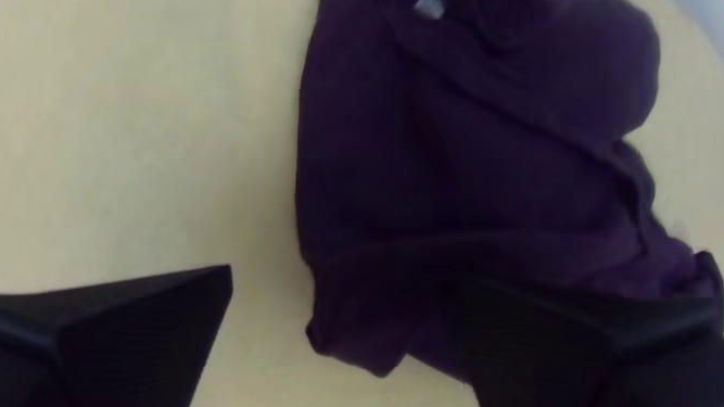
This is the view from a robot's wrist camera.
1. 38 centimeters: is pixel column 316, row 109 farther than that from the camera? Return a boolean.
False
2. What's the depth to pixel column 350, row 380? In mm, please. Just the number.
177
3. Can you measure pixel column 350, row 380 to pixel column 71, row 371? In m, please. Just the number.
0.155
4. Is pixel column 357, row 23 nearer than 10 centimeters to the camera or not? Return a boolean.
False
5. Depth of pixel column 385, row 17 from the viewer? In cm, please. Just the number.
14.8
